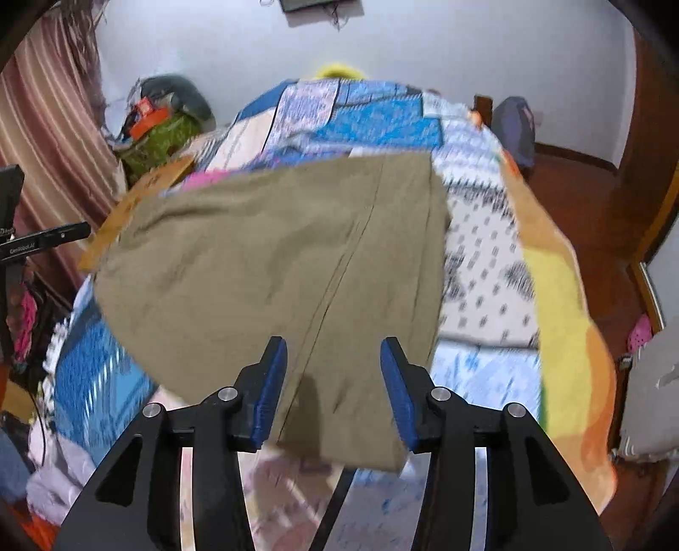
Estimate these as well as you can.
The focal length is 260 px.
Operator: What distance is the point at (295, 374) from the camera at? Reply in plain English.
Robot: The camera is separated from the point at (295, 374) by 0.154 metres.
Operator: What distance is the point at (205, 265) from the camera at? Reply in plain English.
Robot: The camera is separated from the point at (205, 265) by 0.211 metres.
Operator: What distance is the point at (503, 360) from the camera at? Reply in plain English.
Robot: The camera is separated from the point at (503, 360) by 0.161 metres.
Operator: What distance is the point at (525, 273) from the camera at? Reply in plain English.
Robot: The camera is separated from the point at (525, 273) by 0.197 metres.
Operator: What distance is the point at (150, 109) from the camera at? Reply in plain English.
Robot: The camera is separated from the point at (150, 109) by 1.071 metres.
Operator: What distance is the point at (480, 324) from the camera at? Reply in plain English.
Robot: The camera is separated from the point at (480, 324) by 0.185 metres.
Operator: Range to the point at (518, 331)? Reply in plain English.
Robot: The point at (518, 331) appears at a camera distance of 0.169 metres.
